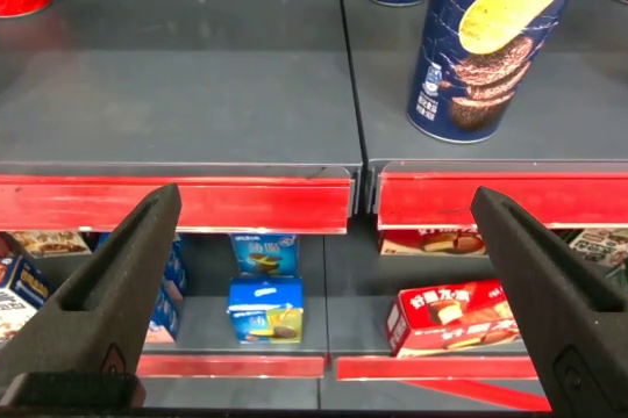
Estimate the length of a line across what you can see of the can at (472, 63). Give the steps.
Real span ≈ 6.4 cm
Edges: (419, 52), (524, 74)
Apparent span = √((524 - 419)² + (74 - 52)²) = 107 px
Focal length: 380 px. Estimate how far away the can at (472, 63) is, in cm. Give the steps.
Distance from the camera = focal length · real span / apparent span = 380 · 6.4 / 107 = 22.7 cm
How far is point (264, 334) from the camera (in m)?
0.56
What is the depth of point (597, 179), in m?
0.26
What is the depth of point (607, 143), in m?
0.27
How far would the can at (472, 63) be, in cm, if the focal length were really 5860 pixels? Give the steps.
Distance from the camera = focal length · real span / apparent span = 5860 · 6.4 / 107 = 350.5 cm
